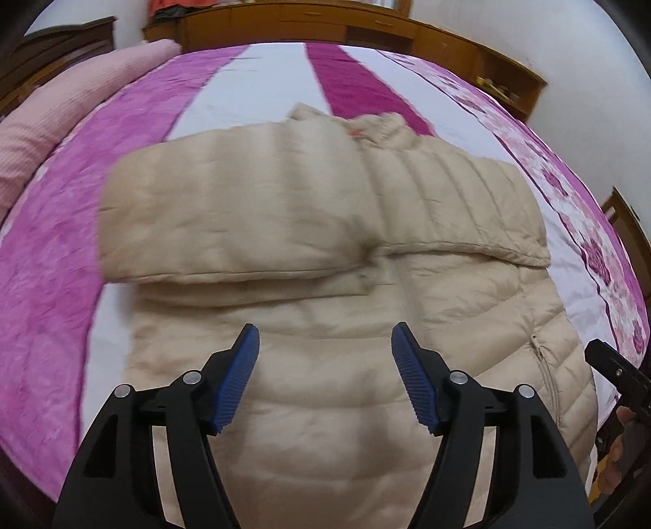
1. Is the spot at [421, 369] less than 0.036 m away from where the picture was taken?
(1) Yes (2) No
2
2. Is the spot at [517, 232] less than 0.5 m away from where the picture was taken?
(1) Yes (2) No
1
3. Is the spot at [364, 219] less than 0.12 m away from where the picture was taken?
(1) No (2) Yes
1
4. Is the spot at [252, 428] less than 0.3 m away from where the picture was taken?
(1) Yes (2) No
1
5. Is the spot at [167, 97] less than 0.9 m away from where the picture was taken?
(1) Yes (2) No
1
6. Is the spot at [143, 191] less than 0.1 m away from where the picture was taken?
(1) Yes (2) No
2
